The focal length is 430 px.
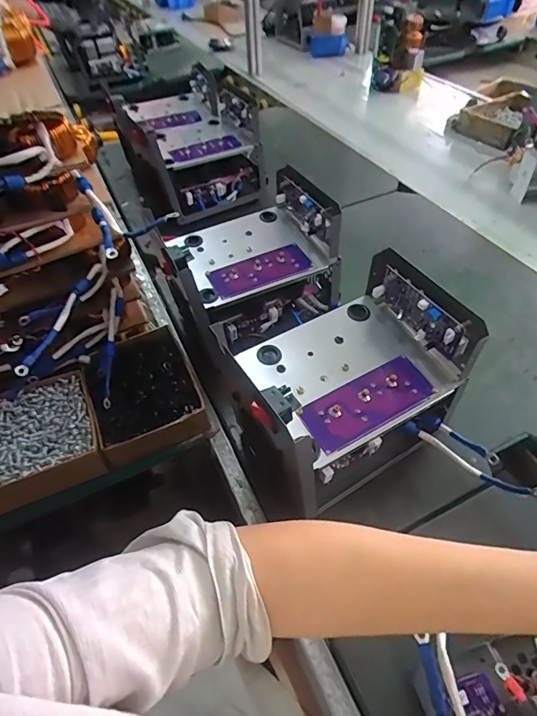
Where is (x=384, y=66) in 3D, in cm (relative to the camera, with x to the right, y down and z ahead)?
(36.0, -90.7, 133.2)

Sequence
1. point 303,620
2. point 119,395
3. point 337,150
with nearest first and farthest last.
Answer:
point 303,620 → point 119,395 → point 337,150

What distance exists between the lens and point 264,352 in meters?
0.461

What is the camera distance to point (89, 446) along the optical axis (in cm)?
51.5

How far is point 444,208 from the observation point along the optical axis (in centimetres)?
89.2

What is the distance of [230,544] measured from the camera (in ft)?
0.947

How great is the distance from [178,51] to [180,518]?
6.534 ft

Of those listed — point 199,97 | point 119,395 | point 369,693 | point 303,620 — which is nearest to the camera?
point 303,620

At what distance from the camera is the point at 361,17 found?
162.1 cm

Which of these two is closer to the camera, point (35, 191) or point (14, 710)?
point (14, 710)

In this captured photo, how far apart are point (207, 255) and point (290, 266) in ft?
0.383

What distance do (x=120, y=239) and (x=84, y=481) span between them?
0.306 m

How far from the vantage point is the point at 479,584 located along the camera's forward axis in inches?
9.58

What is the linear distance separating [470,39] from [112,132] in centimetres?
142.7

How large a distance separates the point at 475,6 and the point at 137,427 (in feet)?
6.425

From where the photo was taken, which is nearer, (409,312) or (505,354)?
(409,312)

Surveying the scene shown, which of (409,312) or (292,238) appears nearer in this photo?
(409,312)

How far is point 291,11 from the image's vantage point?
5.628 feet

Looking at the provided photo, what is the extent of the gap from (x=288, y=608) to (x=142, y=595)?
94 millimetres

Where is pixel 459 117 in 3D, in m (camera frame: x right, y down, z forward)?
(0.503, -0.635, 1.126)

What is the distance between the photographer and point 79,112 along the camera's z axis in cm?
149.1

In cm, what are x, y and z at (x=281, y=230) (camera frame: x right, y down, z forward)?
(1.9, -18.5, 62.1)

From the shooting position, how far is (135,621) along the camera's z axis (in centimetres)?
24.5
